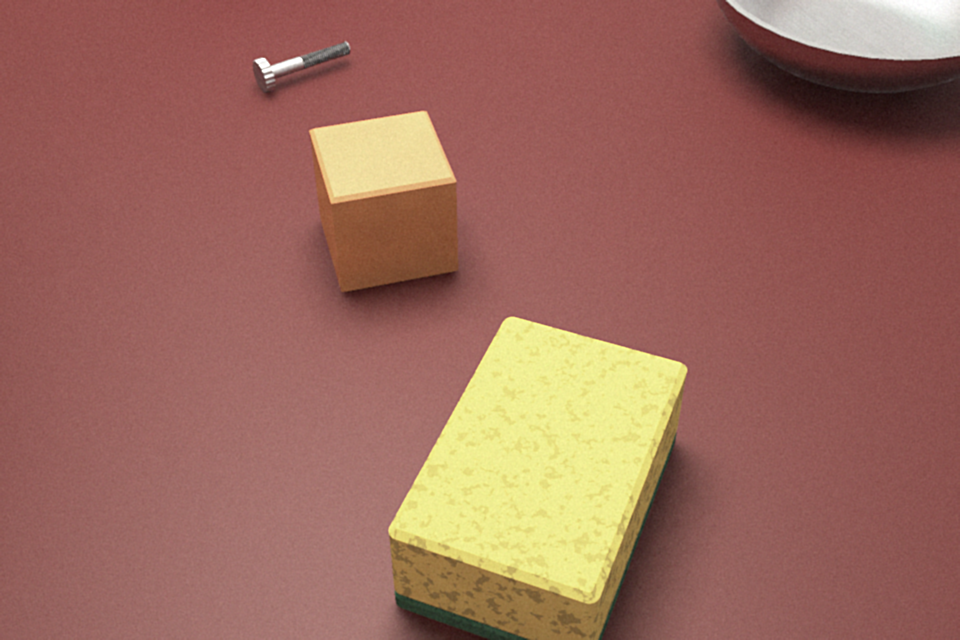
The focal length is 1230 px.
Depth of pixel (x=257, y=515) from the viewer? I need it in cm.
Pixel (x=257, y=515) is at a depth of 37.0 cm.
How far is pixel (x=257, y=515) to the sponge at (x=538, y=487)? I need it in cm.
Measured in 3D, the distance from pixel (x=257, y=515) to the sponge at (x=538, y=487) is 9.2 cm.
Determine whether the sponge at (x=538, y=487) is positioned farther from the camera than the block at (x=385, y=200). Answer yes or no.
no
